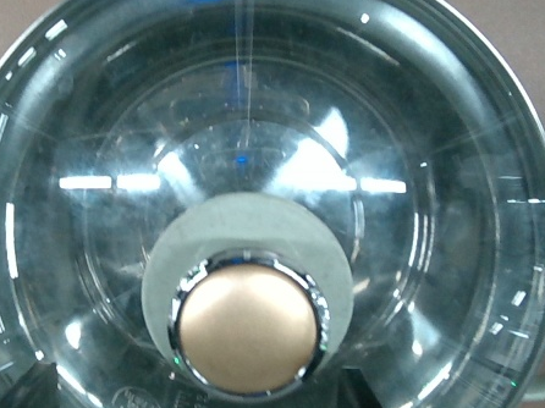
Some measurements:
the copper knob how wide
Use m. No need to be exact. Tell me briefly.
Close to 0.04 m.
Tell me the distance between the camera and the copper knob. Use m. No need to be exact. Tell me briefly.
0.13 m, roughly.
